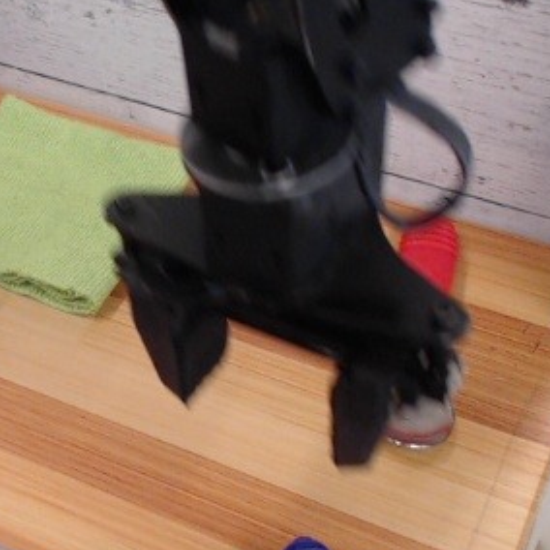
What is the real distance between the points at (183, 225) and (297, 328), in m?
0.04
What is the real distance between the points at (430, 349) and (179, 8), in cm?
10.6
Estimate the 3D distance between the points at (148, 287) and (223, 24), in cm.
9.8
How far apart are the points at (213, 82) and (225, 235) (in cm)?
4.7
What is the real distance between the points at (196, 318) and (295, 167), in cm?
9.5
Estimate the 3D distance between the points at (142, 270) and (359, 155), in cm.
7.1
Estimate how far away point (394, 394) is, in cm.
29.5
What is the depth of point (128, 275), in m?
0.34
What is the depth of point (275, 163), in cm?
25.4
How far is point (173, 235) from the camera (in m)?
0.31
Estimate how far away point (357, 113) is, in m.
0.25
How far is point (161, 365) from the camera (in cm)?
34.9
